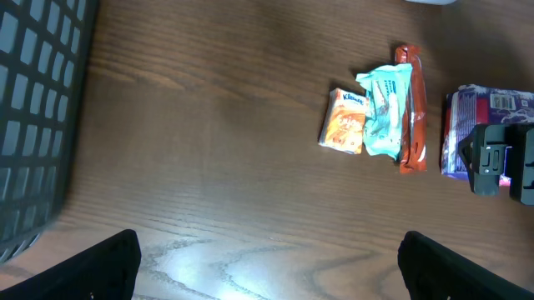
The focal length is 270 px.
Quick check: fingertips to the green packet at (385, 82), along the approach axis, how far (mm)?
approximately 268 mm
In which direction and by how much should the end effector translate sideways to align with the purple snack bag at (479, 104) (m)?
0.269 m right
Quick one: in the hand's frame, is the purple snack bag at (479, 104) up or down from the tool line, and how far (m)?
0.026 m down
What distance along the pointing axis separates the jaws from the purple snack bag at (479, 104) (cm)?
approximately 26.4 cm
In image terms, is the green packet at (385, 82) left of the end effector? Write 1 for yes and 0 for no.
0
